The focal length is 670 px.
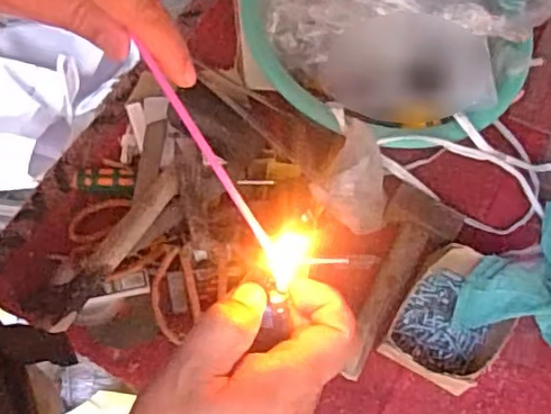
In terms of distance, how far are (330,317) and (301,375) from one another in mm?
40

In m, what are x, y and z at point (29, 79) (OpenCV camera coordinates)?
(-0.396, -0.203, 1.079)

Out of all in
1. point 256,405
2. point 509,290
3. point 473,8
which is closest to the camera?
point 256,405

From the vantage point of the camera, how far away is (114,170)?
2.364 ft

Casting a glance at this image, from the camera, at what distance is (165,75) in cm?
35.1

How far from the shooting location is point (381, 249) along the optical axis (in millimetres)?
735

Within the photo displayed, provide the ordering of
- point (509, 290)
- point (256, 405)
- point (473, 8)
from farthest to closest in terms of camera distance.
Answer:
point (473, 8)
point (509, 290)
point (256, 405)

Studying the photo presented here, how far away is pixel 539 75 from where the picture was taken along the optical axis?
0.880m

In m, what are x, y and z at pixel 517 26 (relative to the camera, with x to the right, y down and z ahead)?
(0.256, -0.189, 0.746)

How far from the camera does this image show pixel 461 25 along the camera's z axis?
2.419 feet

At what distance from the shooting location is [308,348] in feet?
1.131

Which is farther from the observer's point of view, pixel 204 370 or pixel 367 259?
pixel 367 259

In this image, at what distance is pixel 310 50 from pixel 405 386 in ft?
1.202

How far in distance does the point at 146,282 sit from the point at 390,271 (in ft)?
0.856

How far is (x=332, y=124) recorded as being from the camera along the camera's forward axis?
69.1 cm

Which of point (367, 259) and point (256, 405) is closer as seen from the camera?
point (256, 405)

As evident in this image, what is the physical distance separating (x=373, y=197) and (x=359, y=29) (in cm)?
17.8

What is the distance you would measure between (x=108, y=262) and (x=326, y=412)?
0.863ft

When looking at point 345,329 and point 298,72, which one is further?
point 298,72

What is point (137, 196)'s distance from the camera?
0.693 metres

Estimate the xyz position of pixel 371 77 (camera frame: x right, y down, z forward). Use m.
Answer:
(0.101, -0.136, 0.734)

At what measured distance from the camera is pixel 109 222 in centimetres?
70.7

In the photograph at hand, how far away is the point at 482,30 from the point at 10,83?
731 mm
